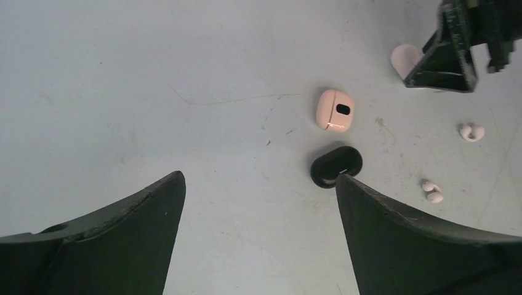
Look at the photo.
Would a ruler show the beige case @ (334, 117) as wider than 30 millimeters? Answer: yes
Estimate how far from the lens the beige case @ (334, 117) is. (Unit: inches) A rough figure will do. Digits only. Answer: 13
